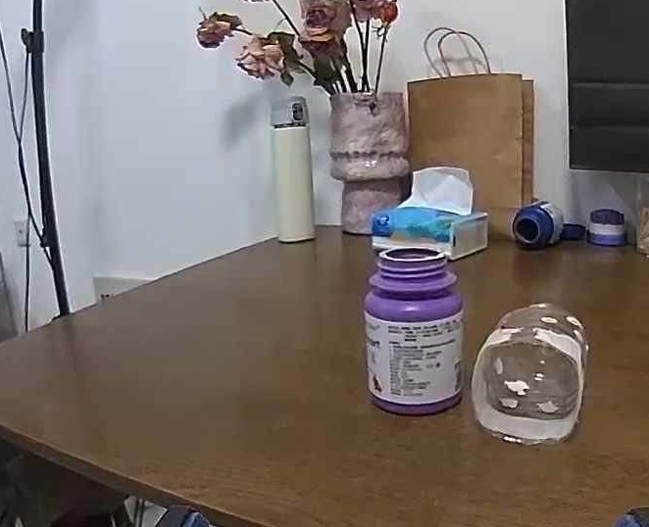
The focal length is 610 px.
Q: Which has more distance from the camera: pixel <522, 387> or pixel <394, 218>?
A: pixel <394, 218>
Q: Which has more distance from the camera: pixel <58, 328> or pixel <193, 526>?
A: pixel <58, 328>
Q: Which has more distance from the camera: pixel <508, 280> or pixel <557, 83>?
A: pixel <557, 83>
Q: How far away does pixel <610, 386> sit from the point where this was shot (centimetres)? Just the number.
A: 38.9
Q: Judging from the image, how far is pixel <394, 218> from pixel <193, 526> (centimetres)? Just the number.
A: 75.9
Q: Not the pixel distance, the real one: how far is pixel <508, 280> from pixel <58, 328> (centimetres)? Just the number.
A: 52.2
Q: I need the actual distance from pixel <610, 386> to pixel <522, 387>, not the on-screen one. Give it in centimetres. Just the number.
A: 10.3
